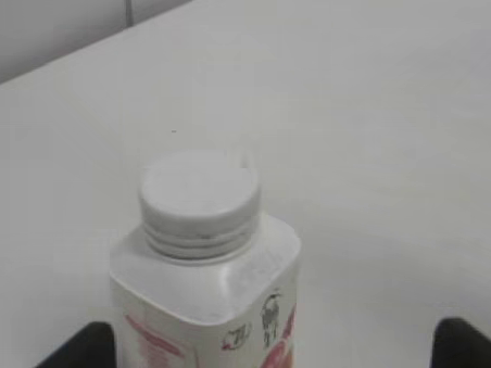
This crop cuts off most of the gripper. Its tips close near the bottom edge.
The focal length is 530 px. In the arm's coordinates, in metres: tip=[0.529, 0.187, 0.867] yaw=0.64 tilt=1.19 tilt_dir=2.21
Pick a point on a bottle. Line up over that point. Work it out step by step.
Bottle: pixel (213, 349)
Going straight down, the gripper lands: below the picture
Error right in the picture ≈ -0.019 m
Error up in the picture ≈ 0.032 m
Picture right, in the arm's axes = (cos(yaw), sin(yaw)) = (cos(0.64), sin(0.64)) = (0.802, 0.597)
Picture up, in the arm's axes = (-sin(yaw), cos(yaw)) = (-0.597, 0.802)
Move = error right · picture right + error up · picture up = -0.019 · (0.802, 0.597) + 0.032 · (-0.597, 0.802) = (-0.034, 0.014) m
Target = tip + move = (0.529, 0.187) + (-0.034, 0.014) = (0.495, 0.201) m
Distance to move = √((-0.034)² + 0.014²) = 0.037 m
Lined up to begin with (within 0.02 m)? 0.037 ≥ 0.02, so no
